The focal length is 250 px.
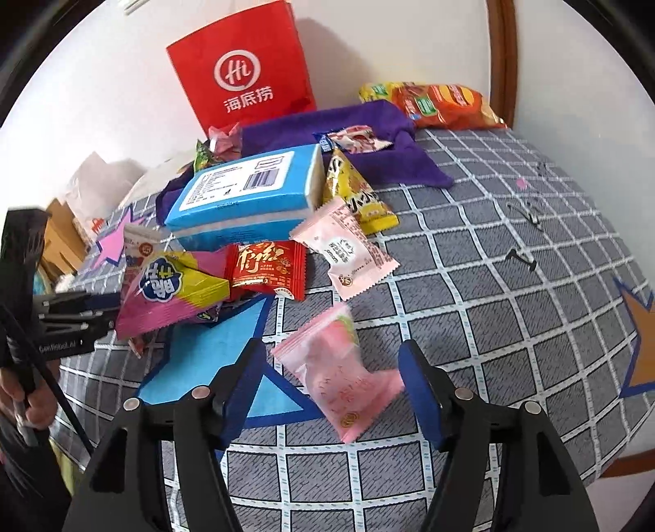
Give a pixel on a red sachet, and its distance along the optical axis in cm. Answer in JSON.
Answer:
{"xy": [266, 270], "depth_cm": 18.7}

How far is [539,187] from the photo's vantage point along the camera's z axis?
0.726 ft

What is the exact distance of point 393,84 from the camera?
378 mm

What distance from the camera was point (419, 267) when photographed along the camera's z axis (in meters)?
0.189

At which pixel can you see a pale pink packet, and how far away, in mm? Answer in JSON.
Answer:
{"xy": [348, 254], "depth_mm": 185}

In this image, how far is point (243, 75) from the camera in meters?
0.312

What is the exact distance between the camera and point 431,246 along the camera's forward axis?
0.651ft

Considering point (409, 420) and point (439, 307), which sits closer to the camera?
point (409, 420)

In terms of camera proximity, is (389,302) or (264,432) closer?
(264,432)

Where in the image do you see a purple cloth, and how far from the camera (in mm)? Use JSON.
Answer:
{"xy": [403, 161], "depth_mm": 238}

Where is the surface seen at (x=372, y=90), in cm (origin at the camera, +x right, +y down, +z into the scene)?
(7.6, -35.6, 37.6)

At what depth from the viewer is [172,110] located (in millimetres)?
420

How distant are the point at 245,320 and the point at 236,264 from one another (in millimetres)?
49

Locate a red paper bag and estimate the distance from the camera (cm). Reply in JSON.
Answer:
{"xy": [242, 70], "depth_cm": 30.3}

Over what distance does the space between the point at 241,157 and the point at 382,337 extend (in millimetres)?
355

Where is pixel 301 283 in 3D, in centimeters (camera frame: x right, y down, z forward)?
(-2.4, 0.4, 19.3)

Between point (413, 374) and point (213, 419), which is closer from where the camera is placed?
point (213, 419)

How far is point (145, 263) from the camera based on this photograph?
161mm

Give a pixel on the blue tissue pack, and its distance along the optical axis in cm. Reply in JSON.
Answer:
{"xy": [250, 197], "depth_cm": 19.0}

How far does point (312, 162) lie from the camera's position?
0.668 ft

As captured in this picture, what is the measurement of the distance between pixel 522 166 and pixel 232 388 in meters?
0.400

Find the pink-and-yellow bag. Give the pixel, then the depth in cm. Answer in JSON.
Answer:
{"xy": [172, 291], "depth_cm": 15.7}

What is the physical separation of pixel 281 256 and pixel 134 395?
18.6 centimetres
